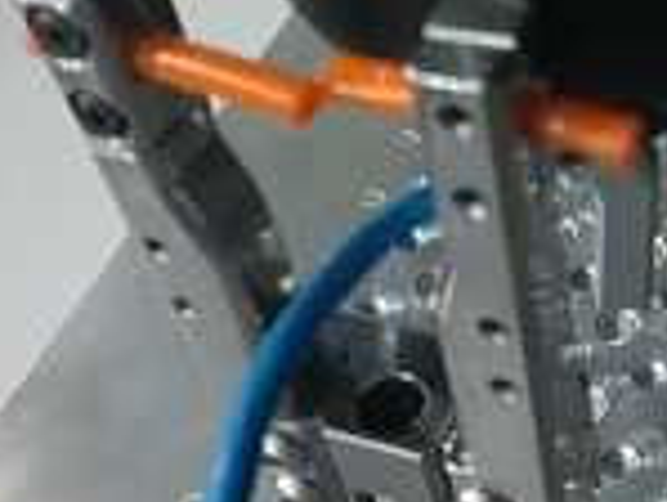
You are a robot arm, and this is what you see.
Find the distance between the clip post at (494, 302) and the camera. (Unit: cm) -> Approximately 8.9 cm.
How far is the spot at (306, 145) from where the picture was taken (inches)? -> Approximately 12.6 in.
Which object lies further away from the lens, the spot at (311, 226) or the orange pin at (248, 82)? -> The spot at (311, 226).
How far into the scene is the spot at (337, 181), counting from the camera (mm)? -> Approximately 309 mm.
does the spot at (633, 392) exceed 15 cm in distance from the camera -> Yes.
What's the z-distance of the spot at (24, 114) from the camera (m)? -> Approximately 1.522 m.
